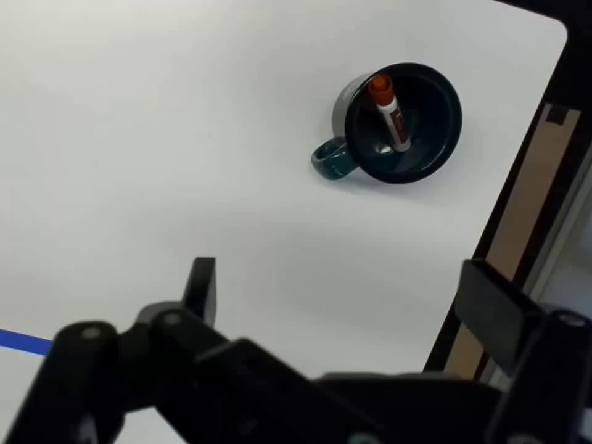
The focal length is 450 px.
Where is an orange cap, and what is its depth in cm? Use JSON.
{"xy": [379, 88], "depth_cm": 37.1}
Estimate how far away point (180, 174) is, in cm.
49.5
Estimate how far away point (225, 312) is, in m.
0.545
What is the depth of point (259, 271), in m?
0.529
